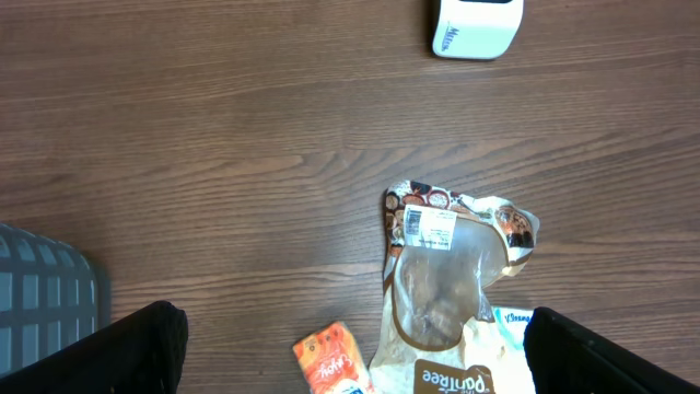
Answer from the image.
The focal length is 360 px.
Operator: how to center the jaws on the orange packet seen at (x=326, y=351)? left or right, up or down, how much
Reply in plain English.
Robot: Slide 0.9 inches to the left and 7.7 inches down.
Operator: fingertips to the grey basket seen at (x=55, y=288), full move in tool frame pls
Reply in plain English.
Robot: Using the gripper's own axes, the move from the fingertips to the grey basket seen at (x=55, y=288) is 8.6 inches to the left, 4.0 inches down and 5.2 inches forward.
